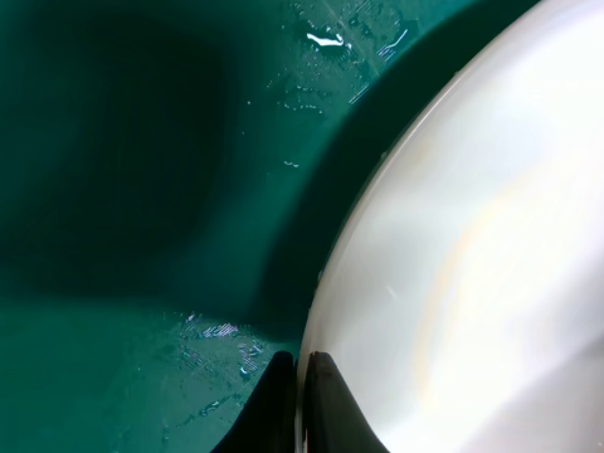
[request] How far away does the spot at (342, 335) sit from the point where this was shot?
1) 0.17 metres
2) 0.10 metres
3) 0.27 metres
[reply] 2) 0.10 metres
[request] Tell me how far into the scene the spot at (274, 147) sits, measured from the camera.
1) 0.04 metres
2) 0.02 metres
3) 0.01 metres
4) 0.09 metres
[reply] 4) 0.09 metres
[request] Give me the depth of the wet tray floor at (87, 189).
1) 0.09 metres
2) 0.02 metres
3) 0.04 metres
[reply] 1) 0.09 metres
[request] Of the spot at (89, 201) and the spot at (458, 316), which sits deeper in the scene?
1) the spot at (458, 316)
2) the spot at (89, 201)
[reply] 1) the spot at (458, 316)
